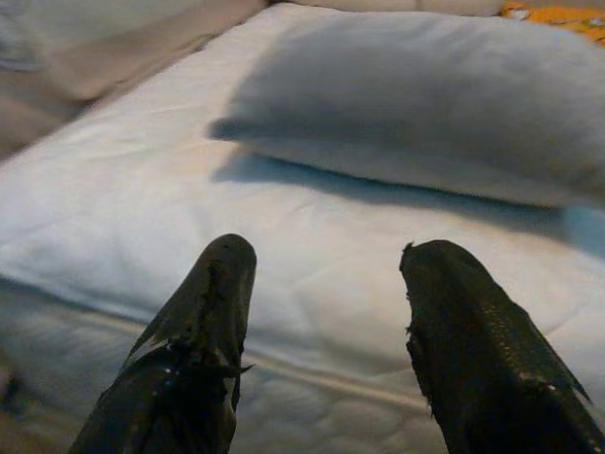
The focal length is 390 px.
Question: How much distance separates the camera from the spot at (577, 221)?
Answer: approx. 36.8 cm

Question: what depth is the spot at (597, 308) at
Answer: approx. 30.3 cm

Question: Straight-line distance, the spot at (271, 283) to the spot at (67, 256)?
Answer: approx. 18.1 cm

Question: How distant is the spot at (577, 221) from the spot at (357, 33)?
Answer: approx. 26.8 cm

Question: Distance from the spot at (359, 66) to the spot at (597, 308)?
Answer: approx. 27.1 cm

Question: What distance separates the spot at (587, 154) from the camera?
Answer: approx. 29.7 cm

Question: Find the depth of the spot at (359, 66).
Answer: approx. 33.8 cm

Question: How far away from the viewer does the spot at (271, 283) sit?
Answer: approx. 32.7 cm

